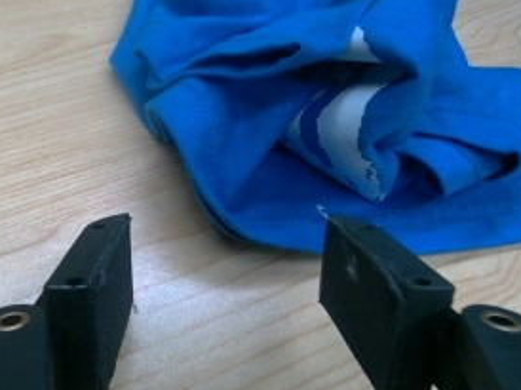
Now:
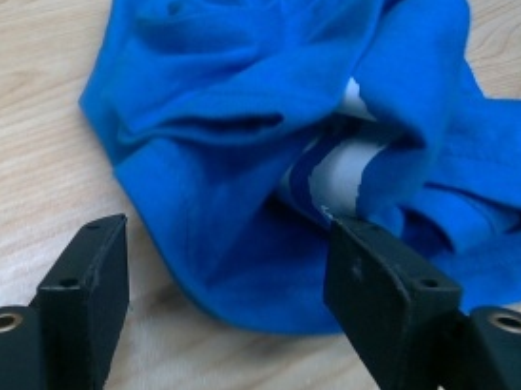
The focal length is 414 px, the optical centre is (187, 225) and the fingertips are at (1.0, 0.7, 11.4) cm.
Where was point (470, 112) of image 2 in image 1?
[458, 76]
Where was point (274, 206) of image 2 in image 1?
[284, 152]
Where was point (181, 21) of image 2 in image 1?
out of view
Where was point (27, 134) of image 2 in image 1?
[61, 86]
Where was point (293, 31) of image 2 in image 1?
[304, 1]
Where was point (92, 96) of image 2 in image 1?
[122, 53]
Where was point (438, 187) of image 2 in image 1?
[430, 136]
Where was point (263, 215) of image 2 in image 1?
[275, 158]
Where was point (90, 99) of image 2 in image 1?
[120, 57]
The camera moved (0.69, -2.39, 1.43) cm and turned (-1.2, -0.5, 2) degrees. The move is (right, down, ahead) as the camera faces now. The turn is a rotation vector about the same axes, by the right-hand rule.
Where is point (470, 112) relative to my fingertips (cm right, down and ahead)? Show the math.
Match in image 1: (458, 76)
Lens distortion: small
With the camera's turn undone = (458, 76) rotated by (1.2, 0.5, -2) degrees = (460, 56)
Shift in y = 56 - 112 = -56 px
Pixels from centre = 56 - 225 = -169 px
Depth = (focal length * move down - pixels from centre * move ahead) / shift = (414 * (-2.39) - (-169) * 1.43) / (-56) = (-989.46 - (-241.67)) / (-56) = -747.79 / (-56) = 13.4 cm
Right of the camera = (x - centre x) * depth / focal length = (470 - 187) * 13.4 / 414 = 9.2 cm
Down from the camera = (y - centre y) * depth / focal length = (112 - 225) * 13.4 / 414 = -3.7 cm
Offset = (right, down, depth) - fingertips = (9.2, -3.7, 13.4) - (1.0, 0.7, 11.4) = (8.2, -4.4, 2.0) cm
Would the fingertips close on that exact spot? no
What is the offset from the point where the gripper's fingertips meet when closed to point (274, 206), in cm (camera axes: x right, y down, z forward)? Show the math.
Match in image 1: (284, 152)
Lens distortion: small
With the camera's turn undone = (284, 152) rotated by (1.2, 0.5, -2) degrees = (285, 139)
Shift in y = 139 - 206 = -67 px
Pixels from centre = 139 - 225 = -86 px
Depth = (focal length * move down - pixels from centre * move ahead) / shift = (414 * (-2.39) - (-86) * 1.43) / (-67) = (-989.46 - (-122.98)) / (-67) = -866.48 / (-67) = 12.9 cm
Right of the camera = (x - centre x) * depth / focal length = (274 - 187) * 12.9 / 414 = 2.7 cm
Down from the camera = (y - centre y) * depth / focal length = (206 - 225) * 12.9 / 414 = -0.6 cm
Offset = (right, down, depth) - fingertips = (2.7, -0.6, 12.9) - (1.0, 0.7, 11.4) = (1.7, -1.3, 1.5) cm
Would the fingertips close on that exact spot? no
